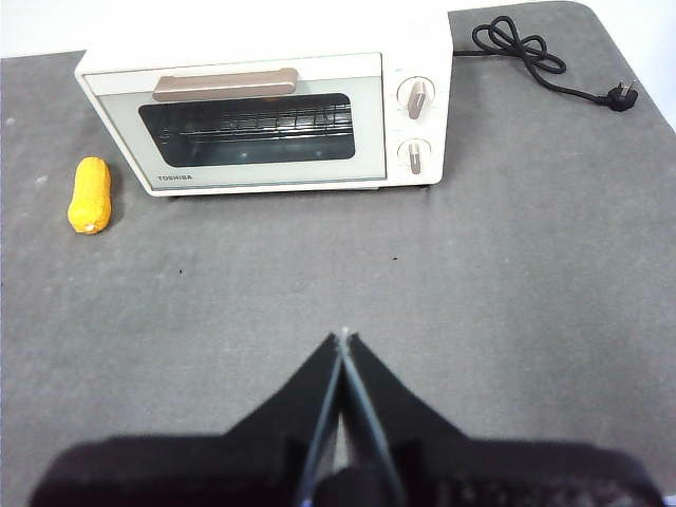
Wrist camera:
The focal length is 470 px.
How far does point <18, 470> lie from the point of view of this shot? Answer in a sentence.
Measured from the camera, point <18, 470> is 43.1 cm away.
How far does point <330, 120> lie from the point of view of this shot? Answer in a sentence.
Measured from the camera, point <330, 120> is 49.7 cm away.
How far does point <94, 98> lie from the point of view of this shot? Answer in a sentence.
Measured from the camera, point <94, 98> is 48.0 cm away.
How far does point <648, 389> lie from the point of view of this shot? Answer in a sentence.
Measured from the camera, point <648, 389> is 43.0 cm away.
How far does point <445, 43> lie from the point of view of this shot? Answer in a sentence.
Measured from the camera, point <445, 43> is 42.3 cm away.
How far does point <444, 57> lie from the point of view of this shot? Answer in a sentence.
Measured from the camera, point <444, 57> is 43.1 cm away.
